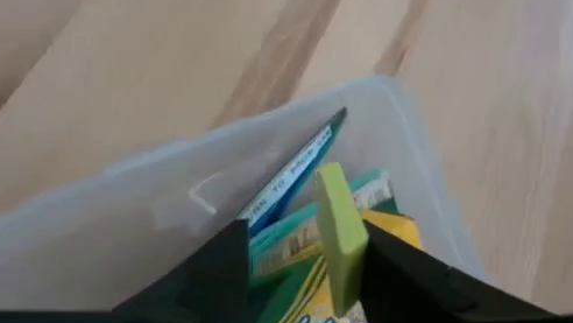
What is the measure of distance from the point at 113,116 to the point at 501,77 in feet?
0.76

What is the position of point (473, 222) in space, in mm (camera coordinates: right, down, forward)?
(105, 34, 218)

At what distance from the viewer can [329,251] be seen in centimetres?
9.5

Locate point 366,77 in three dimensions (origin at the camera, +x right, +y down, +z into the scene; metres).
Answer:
(0.041, -0.044, 0.200)

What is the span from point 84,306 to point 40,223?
3.3 cm

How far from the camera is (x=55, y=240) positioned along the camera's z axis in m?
0.13

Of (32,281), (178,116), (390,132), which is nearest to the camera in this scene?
(32,281)

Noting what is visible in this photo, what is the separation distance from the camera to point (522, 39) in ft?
0.86

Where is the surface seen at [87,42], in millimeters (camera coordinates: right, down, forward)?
(-78, -47, 143)

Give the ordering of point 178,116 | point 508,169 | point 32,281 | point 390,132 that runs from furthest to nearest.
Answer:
point 508,169 → point 390,132 → point 178,116 → point 32,281

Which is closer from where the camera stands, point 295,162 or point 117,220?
point 117,220

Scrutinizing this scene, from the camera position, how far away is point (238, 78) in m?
0.17

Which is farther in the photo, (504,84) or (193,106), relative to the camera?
(504,84)

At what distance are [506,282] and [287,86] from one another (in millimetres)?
170

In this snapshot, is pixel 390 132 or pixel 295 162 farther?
pixel 390 132

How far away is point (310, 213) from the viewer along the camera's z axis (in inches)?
5.82

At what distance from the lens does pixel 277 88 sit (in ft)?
0.58

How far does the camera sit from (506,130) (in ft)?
0.79

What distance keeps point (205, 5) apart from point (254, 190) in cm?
8.5

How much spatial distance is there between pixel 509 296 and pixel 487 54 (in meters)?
0.22

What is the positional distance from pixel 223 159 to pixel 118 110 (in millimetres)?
46

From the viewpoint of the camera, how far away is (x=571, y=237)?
253 mm

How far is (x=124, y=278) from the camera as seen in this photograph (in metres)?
0.13
